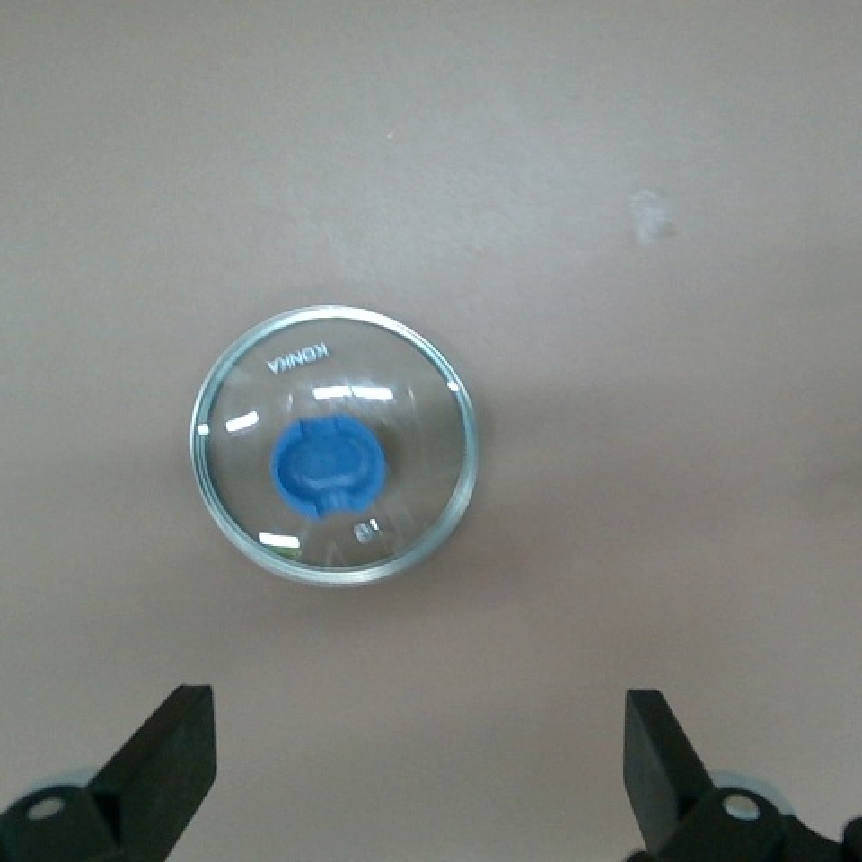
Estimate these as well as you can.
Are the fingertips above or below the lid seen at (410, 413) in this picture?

Below

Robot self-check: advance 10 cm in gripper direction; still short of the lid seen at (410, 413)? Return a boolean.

True

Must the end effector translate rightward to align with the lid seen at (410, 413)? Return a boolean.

False

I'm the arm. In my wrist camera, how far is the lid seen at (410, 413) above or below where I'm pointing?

5.4 cm up

